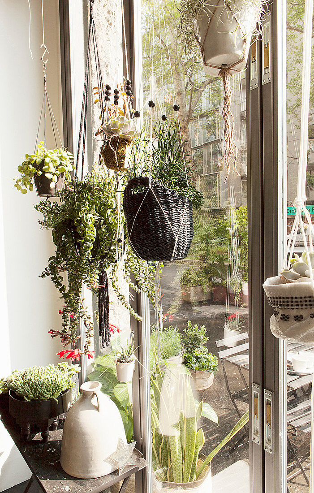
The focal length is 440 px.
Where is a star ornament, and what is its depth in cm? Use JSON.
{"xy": [122, 455], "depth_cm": 153.8}
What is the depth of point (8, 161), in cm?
204.7
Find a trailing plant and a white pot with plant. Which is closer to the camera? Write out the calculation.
Trailing plant: pixel (88, 250), depth ~ 131.1 cm
White pot with plant: pixel (125, 363), depth ~ 168.9 cm
Comparison: 131.1 < 168.9
Answer: trailing plant
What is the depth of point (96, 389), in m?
1.517
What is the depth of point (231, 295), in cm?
133.3
